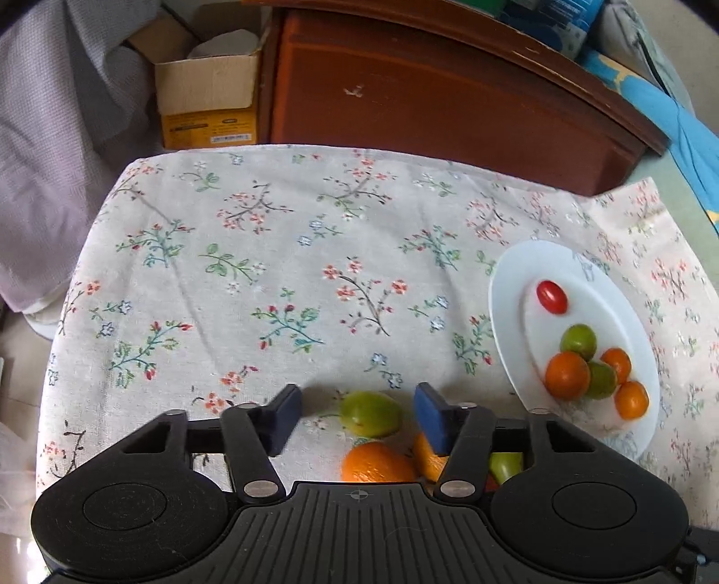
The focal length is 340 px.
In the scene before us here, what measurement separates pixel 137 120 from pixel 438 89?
346 millimetres

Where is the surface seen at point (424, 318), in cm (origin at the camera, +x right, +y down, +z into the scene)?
(4.0, 0.5, 20.9)

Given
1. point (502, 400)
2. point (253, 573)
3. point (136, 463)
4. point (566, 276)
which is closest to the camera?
point (253, 573)

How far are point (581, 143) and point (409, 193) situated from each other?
22.0cm

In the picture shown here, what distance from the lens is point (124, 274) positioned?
176 millimetres

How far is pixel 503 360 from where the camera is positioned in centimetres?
18.9

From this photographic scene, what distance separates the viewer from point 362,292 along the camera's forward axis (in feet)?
0.69

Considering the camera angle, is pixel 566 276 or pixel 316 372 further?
pixel 566 276

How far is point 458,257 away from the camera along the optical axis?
24.9 cm

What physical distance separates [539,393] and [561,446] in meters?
0.12

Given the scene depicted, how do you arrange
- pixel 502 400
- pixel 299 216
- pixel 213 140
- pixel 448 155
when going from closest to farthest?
pixel 502 400, pixel 299 216, pixel 448 155, pixel 213 140

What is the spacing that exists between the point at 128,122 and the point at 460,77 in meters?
0.37

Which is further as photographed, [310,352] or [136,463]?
[310,352]

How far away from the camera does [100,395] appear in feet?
0.44

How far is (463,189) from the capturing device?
283 mm

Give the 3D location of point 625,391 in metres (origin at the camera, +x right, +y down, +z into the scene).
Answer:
(0.200, 0.061, 0.190)

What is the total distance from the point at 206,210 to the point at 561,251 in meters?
0.30

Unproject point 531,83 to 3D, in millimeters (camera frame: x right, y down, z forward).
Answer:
(152, -203, 219)

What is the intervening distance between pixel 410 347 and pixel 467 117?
21.6cm

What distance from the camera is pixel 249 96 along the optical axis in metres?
0.32

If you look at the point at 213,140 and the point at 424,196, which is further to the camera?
the point at 213,140

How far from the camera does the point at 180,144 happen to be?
1.172 ft

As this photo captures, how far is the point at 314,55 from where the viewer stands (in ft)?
0.65
